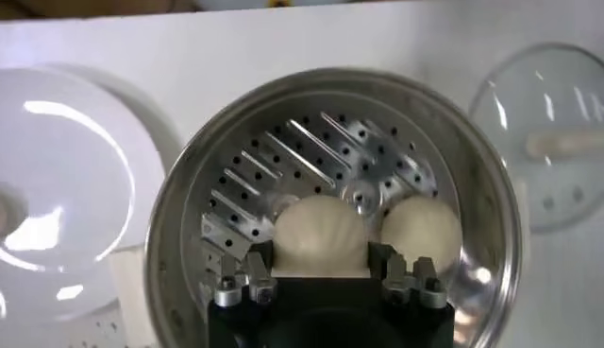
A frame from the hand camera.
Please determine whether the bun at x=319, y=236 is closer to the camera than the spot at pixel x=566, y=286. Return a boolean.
true
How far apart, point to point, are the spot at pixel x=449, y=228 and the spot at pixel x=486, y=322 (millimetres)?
85mm
